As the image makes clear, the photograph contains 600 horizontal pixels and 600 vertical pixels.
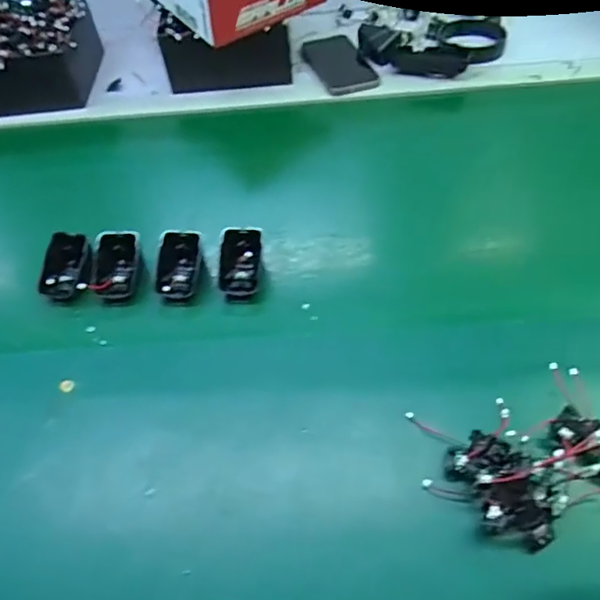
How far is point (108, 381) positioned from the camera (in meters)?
0.490

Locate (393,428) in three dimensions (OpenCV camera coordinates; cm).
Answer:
(7.6, 10.5, 44.1)

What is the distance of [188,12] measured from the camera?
0.690 metres

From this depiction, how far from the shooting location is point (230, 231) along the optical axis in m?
0.545

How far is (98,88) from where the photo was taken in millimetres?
814

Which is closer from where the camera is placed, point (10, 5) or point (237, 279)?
point (237, 279)

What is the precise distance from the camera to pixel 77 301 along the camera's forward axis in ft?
1.790

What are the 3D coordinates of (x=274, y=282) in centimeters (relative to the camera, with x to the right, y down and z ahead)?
(-2.6, -1.8, 55.1)

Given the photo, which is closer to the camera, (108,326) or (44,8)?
(108,326)

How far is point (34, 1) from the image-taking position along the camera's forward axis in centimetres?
74.8

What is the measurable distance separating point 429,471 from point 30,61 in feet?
2.303

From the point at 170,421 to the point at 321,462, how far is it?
0.134 meters

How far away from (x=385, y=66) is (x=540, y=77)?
217 mm

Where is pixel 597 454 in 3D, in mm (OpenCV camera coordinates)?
(227, 118, 410)

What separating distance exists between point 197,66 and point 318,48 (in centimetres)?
21.4

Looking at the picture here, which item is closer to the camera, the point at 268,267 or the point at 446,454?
the point at 446,454

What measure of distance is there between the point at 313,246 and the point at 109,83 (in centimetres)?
48.3

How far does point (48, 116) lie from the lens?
2.582 ft

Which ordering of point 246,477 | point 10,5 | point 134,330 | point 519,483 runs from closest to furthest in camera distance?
point 519,483 < point 246,477 < point 134,330 < point 10,5

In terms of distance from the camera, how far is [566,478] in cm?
40.4

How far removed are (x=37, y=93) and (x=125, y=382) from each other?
49.0cm

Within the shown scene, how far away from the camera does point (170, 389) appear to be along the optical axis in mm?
484

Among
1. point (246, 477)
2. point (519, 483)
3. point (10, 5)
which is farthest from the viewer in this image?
point (10, 5)
